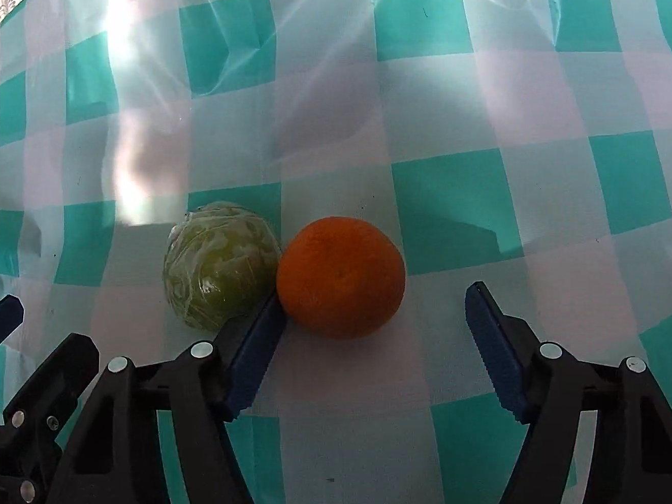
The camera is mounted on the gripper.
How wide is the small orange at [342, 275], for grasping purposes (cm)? 4.2 cm
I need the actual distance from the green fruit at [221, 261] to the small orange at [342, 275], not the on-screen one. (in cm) 4.5 cm
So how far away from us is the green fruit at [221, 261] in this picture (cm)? 10.1 cm
